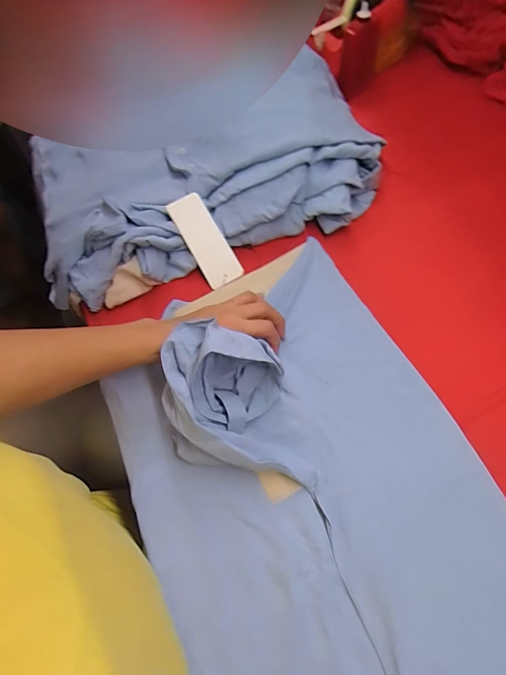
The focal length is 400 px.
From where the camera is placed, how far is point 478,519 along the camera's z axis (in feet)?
1.182

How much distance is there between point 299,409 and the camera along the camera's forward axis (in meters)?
0.421

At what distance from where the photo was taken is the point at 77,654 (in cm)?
21.0

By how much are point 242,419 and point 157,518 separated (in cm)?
13.2

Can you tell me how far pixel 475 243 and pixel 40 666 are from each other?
57.1cm

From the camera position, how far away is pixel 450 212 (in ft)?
1.735

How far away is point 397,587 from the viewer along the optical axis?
351mm

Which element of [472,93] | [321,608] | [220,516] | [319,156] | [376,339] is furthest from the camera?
[472,93]

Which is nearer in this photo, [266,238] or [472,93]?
[266,238]

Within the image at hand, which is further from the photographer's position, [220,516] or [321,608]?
[220,516]

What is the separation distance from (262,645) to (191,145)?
56.0 cm

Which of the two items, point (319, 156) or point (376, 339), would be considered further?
point (319, 156)

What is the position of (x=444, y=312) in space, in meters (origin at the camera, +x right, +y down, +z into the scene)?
(0.228, -0.030, 0.477)

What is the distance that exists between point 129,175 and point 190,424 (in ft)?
1.280

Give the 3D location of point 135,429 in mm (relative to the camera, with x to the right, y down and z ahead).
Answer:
(-129, 102, 441)

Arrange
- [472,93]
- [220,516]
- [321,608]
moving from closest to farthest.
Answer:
[321,608], [220,516], [472,93]

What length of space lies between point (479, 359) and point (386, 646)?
0.295 meters

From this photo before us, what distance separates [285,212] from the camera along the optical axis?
0.510 metres

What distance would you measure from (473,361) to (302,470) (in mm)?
229

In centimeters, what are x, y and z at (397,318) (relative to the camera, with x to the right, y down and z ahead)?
(17.6, -2.3, 48.8)

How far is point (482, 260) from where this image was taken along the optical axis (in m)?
0.502

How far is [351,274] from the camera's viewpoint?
0.518 m

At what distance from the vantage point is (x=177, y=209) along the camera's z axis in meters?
0.503
